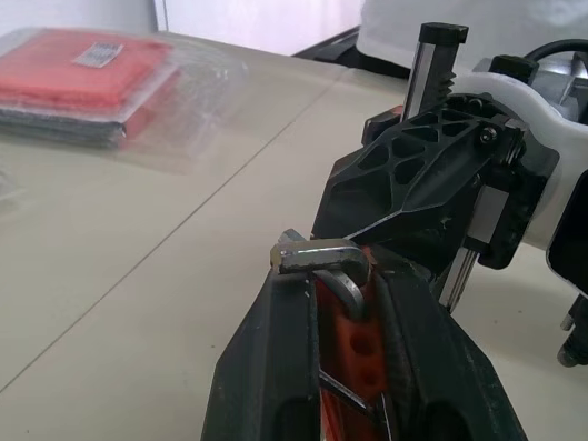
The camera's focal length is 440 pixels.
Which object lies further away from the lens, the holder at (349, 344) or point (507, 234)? When the holder at (349, 344) and point (507, 234) are compared by camera distance, the farther is point (507, 234).
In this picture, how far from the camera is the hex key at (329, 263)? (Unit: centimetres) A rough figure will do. The camera sees the hex key at (329, 263) at a depth of 8 cm.
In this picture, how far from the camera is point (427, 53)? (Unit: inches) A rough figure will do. From the lens, point (427, 53) is about 5 in away.
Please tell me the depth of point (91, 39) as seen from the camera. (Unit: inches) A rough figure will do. From where the picture was taken, point (91, 39) is about 22 in away.
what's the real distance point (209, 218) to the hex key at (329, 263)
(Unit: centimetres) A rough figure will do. The actual distance between point (209, 218) and the hex key at (329, 263) is close to 33 cm.
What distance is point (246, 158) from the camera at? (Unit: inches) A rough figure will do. Point (246, 158) appears at a camera distance of 19 in.
